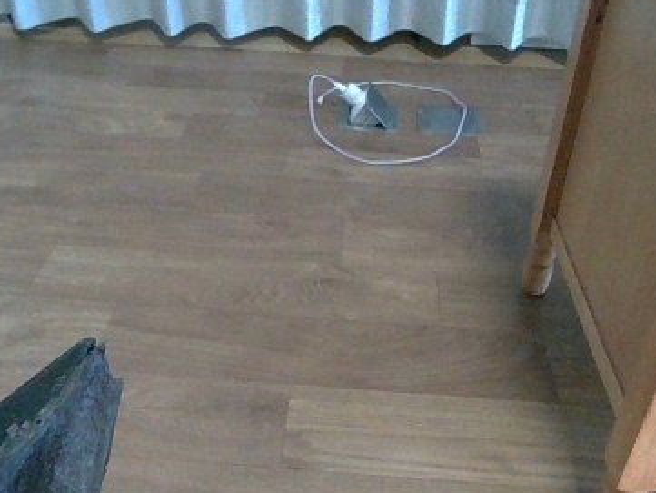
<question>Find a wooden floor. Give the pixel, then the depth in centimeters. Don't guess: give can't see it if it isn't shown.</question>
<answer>(119, 251), 105.0 centimeters</answer>
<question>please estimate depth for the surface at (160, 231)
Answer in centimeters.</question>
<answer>109.1 centimeters</answer>
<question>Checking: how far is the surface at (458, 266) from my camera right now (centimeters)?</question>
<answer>104.4 centimeters</answer>
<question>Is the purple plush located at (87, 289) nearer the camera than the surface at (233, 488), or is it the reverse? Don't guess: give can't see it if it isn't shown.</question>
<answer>can't see it</answer>
